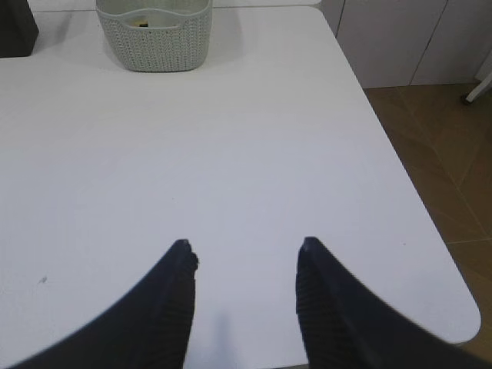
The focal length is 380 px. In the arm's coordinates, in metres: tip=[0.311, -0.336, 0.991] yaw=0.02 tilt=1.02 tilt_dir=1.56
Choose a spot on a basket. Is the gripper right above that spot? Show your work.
Basket: at (156, 38)
Spot straight below the gripper: (226, 358)
Gap right in the picture ≈ -0.095 m
Gap up in the picture ≈ 0.378 m
Picture right, in the arm's axes = (cos(yaw), sin(yaw)) = (cos(0.02), sin(0.02)) = (1.000, 0.020)
Picture up, in the arm's axes = (-sin(yaw), cos(yaw)) = (-0.020, 1.000)
Move = gap right × picture right + gap up × picture up = -0.095 × (1.000, 0.020) + 0.378 × (-0.020, 1.000) = (-0.103, 0.376) m
Goal = tip + move = (0.311, -0.336) + (-0.103, 0.376) = (0.208, 0.040) m
Length of the move = √((-0.103)² + 0.376²) = 0.390 m
Lined up (within 0.02 m)? 0.390 ≥ 0.02, so no
